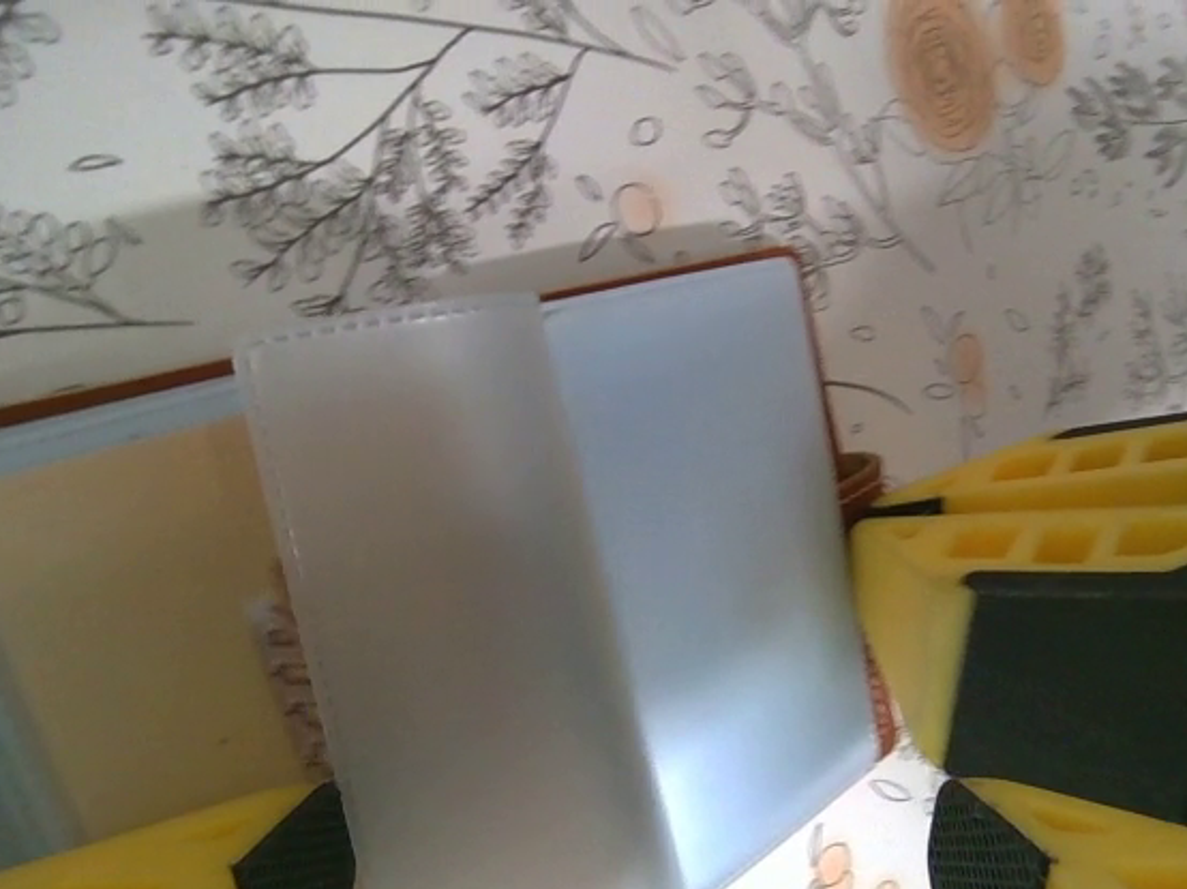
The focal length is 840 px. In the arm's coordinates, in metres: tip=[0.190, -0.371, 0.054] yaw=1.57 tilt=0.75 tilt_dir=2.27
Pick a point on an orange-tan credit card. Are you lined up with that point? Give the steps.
Orange-tan credit card: at (127, 622)
Where the gripper would land if lowered vertically: (577, 790)
Gap right in the image ~ -0.047 m
Gap up in the image ~ 0.022 m
Image right, in the arm's axes = (cos(yaw), sin(yaw)) = (cos(1.57), sin(1.57)) = (0.001, 1.000)
Image up, in the arm's axes = (-sin(yaw), cos(yaw)) = (-1.000, 0.001)
Move = gap right * image right + gap up * image up = -0.047 * (0.001, 1.000) + 0.022 * (-1.000, 0.001) = (-0.022, -0.047) m
Target = tip + move = (0.190, -0.371) + (-0.022, -0.047) = (0.168, -0.418) m
Length of the move = sqrt((-0.022)**2 + (-0.047)**2) = 0.052 m
Lined up (within 0.02 m)? 0.052 >= 0.02, so no
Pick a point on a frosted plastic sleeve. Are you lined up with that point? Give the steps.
Frosted plastic sleeve: at (470, 667)
Where the gripper would land if lowered vertically: (577, 790)
Gap right in the image ~ -0.013 m
Gap up in the image ~ 0.017 m
Image right, in the arm's axes = (cos(yaw), sin(yaw)) = (cos(1.57), sin(1.57)) = (0.001, 1.000)
Image up, in the arm's axes = (-sin(yaw), cos(yaw)) = (-1.000, 0.001)
Move = gap right * image right + gap up * image up = -0.013 * (0.001, 1.000) + 0.017 * (-1.000, 0.001) = (-0.017, -0.013) m
Target = tip + move = (0.190, -0.371) + (-0.017, -0.013) = (0.173, -0.384) m
Length of the move = sqrt((-0.017)**2 + (-0.013)**2) = 0.021 m
Lined up (within 0.02 m)? 0.021 >= 0.02, so no
